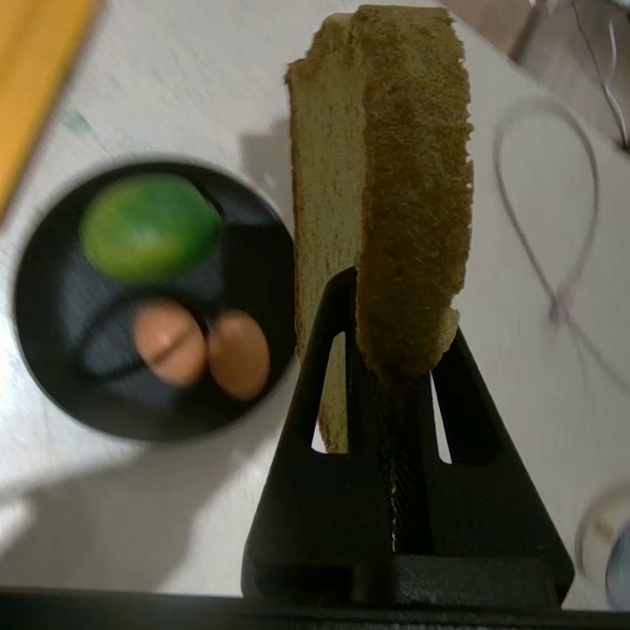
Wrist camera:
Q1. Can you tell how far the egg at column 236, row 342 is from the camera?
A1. approximately 401 mm

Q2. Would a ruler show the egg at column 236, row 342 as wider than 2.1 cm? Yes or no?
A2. yes

